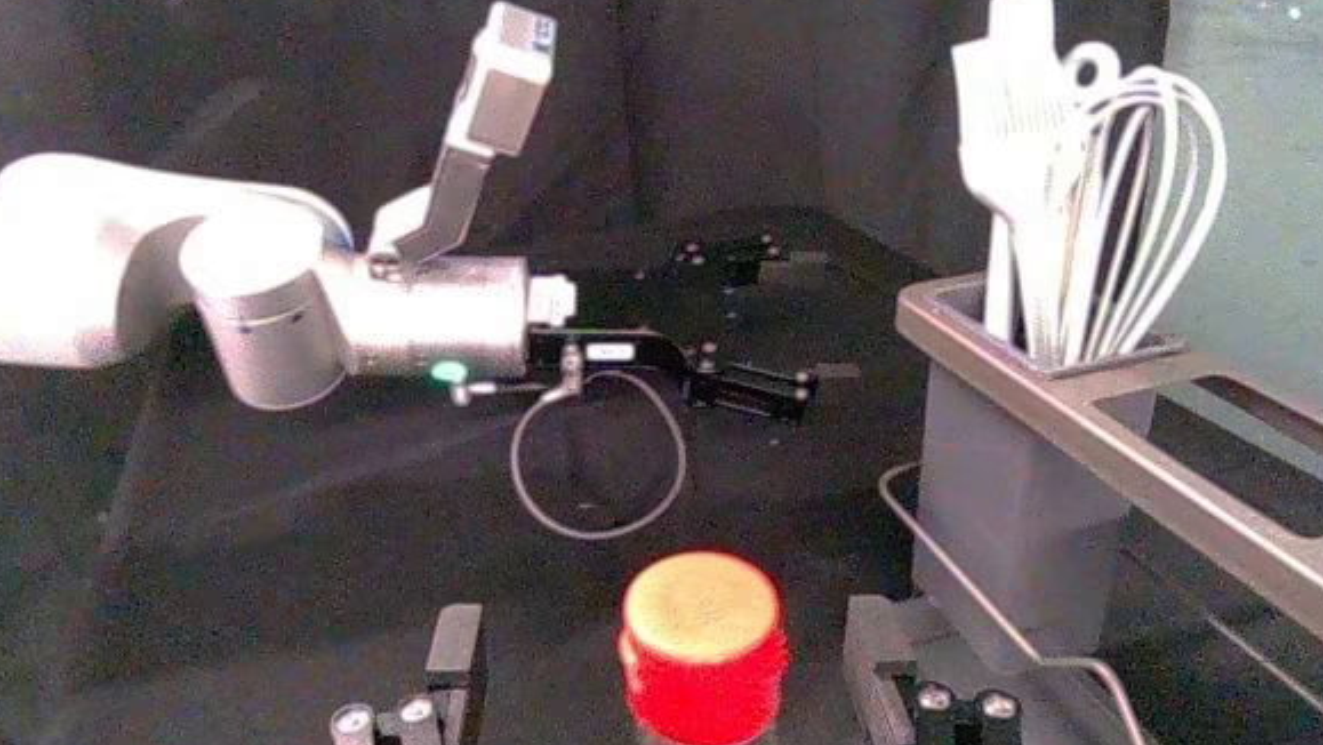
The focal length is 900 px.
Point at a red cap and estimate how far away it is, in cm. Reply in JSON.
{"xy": [704, 650], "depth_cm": 15.8}
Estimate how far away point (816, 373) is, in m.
0.393
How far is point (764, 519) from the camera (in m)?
0.455
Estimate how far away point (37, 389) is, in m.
0.805
